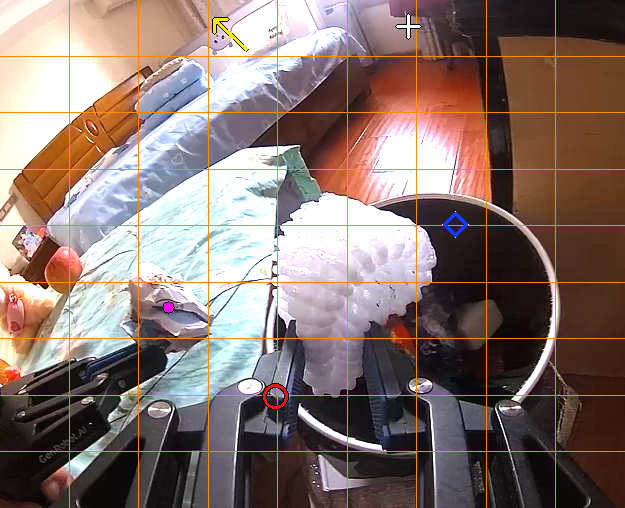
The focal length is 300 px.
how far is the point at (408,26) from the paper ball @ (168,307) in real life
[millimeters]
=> 2629 millimetres
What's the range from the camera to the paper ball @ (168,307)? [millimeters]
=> 153 millimetres
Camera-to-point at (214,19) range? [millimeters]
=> 2336 millimetres
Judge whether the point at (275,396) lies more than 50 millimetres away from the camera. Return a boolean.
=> true
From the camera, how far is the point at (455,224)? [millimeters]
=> 234 millimetres
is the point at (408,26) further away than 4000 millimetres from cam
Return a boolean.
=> false
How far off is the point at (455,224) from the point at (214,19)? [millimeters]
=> 3421 millimetres
